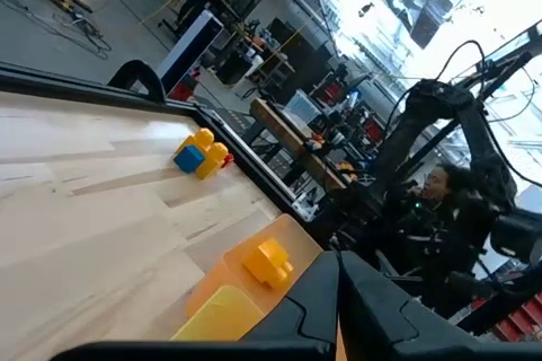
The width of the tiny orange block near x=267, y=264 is 5.7 cm.
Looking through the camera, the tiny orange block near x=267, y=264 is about 47.7 cm away.
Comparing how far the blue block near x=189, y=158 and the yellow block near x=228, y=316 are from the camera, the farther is the blue block.
